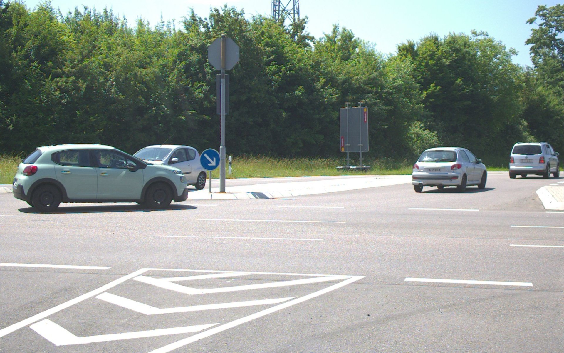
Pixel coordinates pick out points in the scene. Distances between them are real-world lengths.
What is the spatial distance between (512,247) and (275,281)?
5.28 meters

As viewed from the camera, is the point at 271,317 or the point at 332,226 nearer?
the point at 271,317

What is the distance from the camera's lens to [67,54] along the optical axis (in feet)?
195

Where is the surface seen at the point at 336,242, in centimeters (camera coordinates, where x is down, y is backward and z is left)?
(112, -1631, -91)

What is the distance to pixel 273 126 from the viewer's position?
64.0m

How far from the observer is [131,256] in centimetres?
1433

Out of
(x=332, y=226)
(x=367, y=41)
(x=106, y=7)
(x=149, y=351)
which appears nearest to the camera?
(x=149, y=351)

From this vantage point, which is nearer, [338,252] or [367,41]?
[338,252]

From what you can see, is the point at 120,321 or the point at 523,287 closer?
the point at 120,321

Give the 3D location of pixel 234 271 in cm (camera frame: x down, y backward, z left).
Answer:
(124, -1277, 58)

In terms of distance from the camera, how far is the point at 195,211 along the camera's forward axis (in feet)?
73.6

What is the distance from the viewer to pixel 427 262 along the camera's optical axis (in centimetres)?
1392

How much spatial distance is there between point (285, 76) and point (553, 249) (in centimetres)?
4966

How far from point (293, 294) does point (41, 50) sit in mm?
50284

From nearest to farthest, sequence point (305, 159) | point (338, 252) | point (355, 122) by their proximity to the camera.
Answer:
1. point (338, 252)
2. point (305, 159)
3. point (355, 122)

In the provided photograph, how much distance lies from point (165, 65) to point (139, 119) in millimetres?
4026

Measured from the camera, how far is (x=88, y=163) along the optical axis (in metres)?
23.4

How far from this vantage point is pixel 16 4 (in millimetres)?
59854

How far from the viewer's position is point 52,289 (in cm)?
1101

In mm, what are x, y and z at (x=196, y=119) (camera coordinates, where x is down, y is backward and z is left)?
(-3154, -60088, 4966)

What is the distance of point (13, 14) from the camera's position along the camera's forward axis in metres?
60.4

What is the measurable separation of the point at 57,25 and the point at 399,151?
27.6m

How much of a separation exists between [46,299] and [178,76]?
5068 cm
